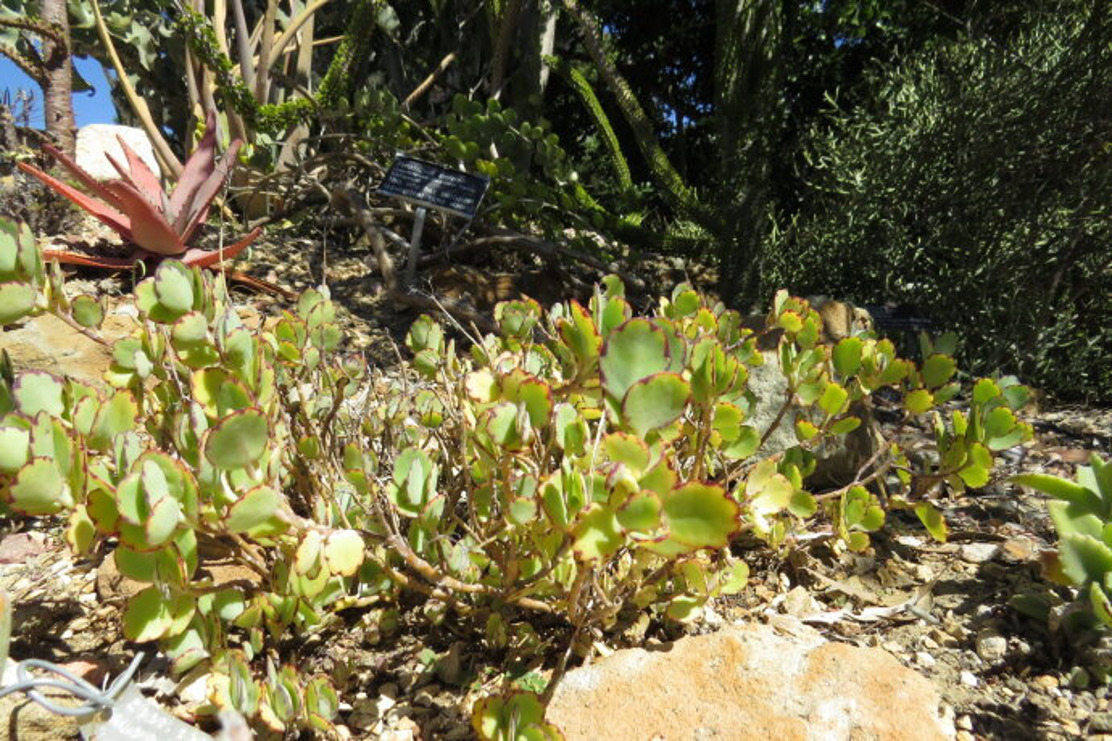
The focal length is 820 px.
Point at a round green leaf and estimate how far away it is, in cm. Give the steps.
Position in the image: (632, 355)
Edges: (605, 387), (656, 326)
Size in the image = sqrt((656 - 605)^2 + (387 - 326)^2) = 80 px
True size ≈ 5.6 cm
Distance from the camera = focal length * true size / size in the image = 820 * 5.6 / 80 = 57.4 cm
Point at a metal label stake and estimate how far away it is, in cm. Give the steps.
Position in the image: (431, 195)
Edges: (403, 279), (450, 169)
Size in the image = sqrt((450 - 403)^2 + (279 - 169)^2) = 120 px
True size ≈ 21.4 cm
Distance from the camera = focal length * true size / size in the image = 820 * 21.4 / 120 = 146.2 cm
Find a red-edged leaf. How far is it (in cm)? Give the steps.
Position in the image: (194, 176)
Edges: (174, 227), (215, 113)
Size in the image = sqrt((215 - 174)^2 + (227 - 113)^2) = 121 px
True size ≈ 21.7 cm
Distance from the camera = focal length * true size / size in the image = 820 * 21.7 / 121 = 147.1 cm
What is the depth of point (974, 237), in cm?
148.9
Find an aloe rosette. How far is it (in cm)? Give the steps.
Position in the image: (150, 202)
Edges: (18, 163), (260, 231)
Size in the image = sqrt((260 - 18)^2 + (231 - 163)^2) = 251 px
True size ≈ 44.2 cm
Distance from the camera = focal length * true size / size in the image = 820 * 44.2 / 251 = 144.4 cm
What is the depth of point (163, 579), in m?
0.606
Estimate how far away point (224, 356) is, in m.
0.643
